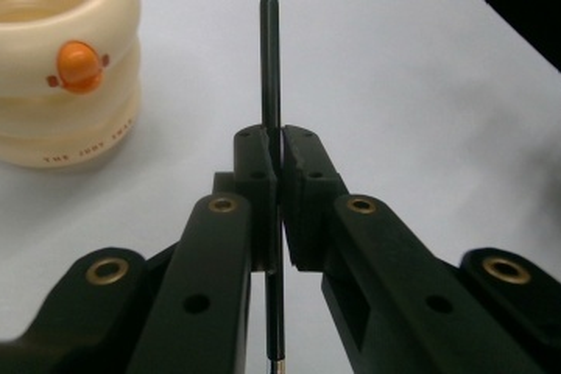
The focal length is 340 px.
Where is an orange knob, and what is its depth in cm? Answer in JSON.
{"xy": [78, 66], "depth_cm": 13.1}
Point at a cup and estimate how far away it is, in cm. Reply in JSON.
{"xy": [41, 86], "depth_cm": 13.1}
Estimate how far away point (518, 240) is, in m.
0.288
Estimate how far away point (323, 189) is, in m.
0.085
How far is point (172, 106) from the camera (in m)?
0.240
